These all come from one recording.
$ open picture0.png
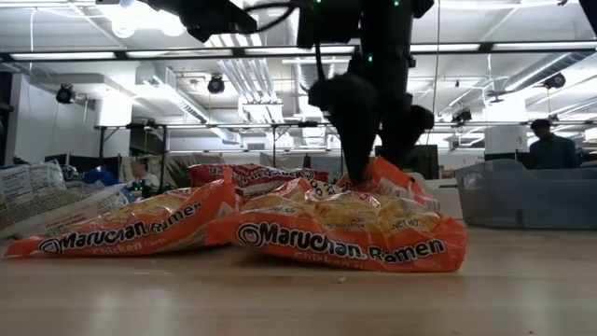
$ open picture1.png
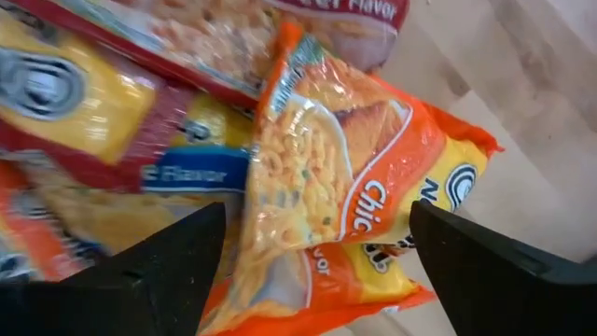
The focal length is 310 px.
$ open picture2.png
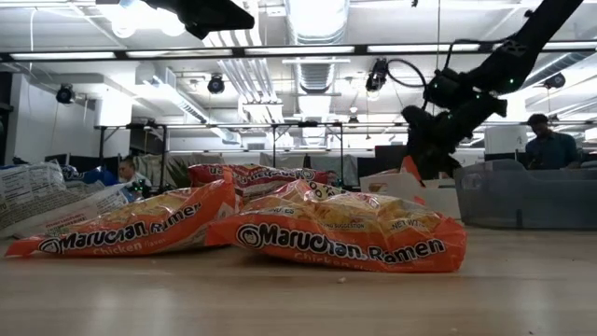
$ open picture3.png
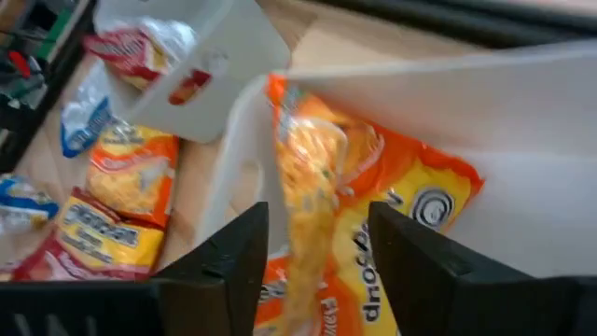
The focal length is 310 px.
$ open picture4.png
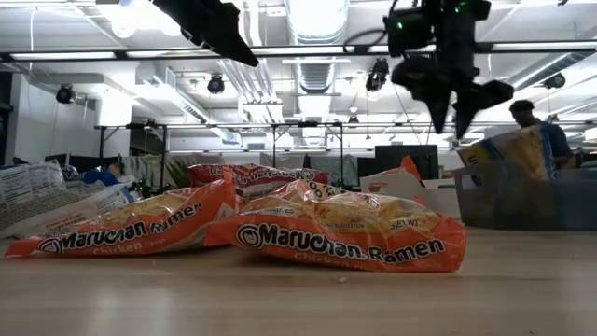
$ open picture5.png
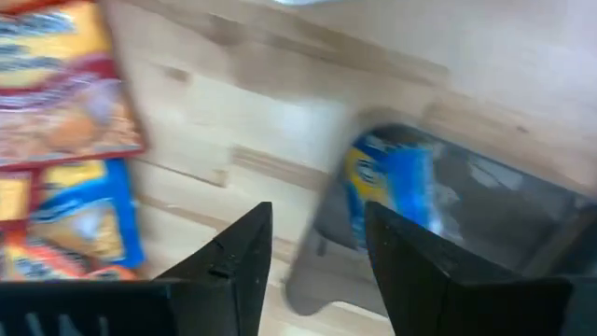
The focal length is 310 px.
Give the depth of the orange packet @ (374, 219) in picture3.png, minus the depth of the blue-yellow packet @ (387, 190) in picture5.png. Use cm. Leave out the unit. -12.9
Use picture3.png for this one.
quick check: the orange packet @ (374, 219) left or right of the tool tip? right
